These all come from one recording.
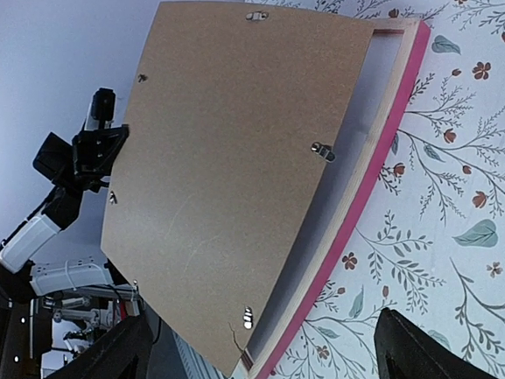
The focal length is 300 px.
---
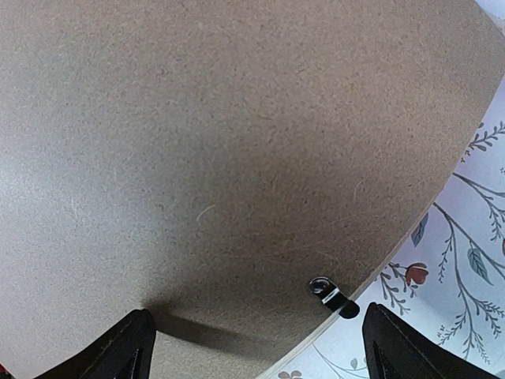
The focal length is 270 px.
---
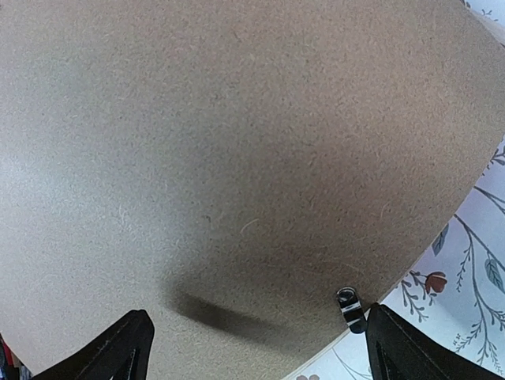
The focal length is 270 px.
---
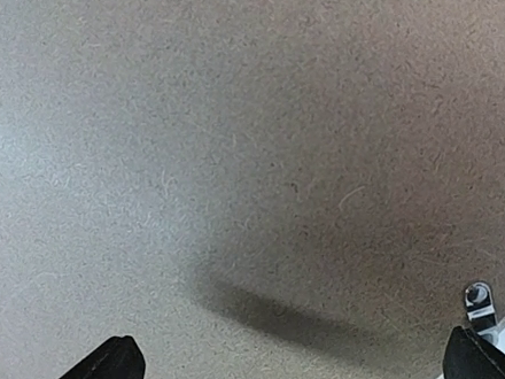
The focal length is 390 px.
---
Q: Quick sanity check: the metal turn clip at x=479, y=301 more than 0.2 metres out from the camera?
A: No
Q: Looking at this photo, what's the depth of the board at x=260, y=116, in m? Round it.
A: 0.09
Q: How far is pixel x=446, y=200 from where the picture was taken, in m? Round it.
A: 0.08
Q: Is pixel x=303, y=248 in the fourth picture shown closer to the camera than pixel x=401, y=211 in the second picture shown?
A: No
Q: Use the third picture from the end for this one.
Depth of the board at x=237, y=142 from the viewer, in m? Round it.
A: 0.07
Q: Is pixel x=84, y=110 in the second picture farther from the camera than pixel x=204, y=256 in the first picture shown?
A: No
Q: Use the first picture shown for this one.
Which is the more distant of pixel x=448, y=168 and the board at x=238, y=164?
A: board at x=238, y=164
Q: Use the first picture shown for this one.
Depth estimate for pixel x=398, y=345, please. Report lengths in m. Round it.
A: 0.08
